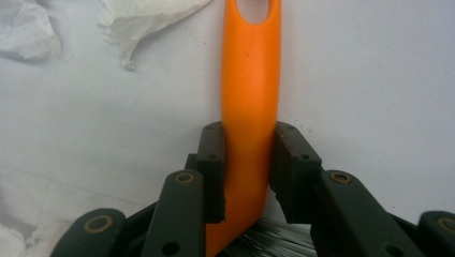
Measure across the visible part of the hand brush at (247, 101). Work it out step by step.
Actual span: about 7.9 cm
Edges: (236, 236), (254, 23)
Apparent span = sqrt((254 - 236)^2 + (236 - 23)^2) = 214 px
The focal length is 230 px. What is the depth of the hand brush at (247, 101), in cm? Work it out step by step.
Depth = focal length * actual span / apparent span = 230 * 7.9 / 214 = 8.5 cm
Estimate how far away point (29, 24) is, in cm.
10.6
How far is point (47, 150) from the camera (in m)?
0.11
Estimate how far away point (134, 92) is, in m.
0.11
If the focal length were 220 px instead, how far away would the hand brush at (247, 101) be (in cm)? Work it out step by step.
Depth = focal length * actual span / apparent span = 220 * 7.9 / 214 = 8.1 cm
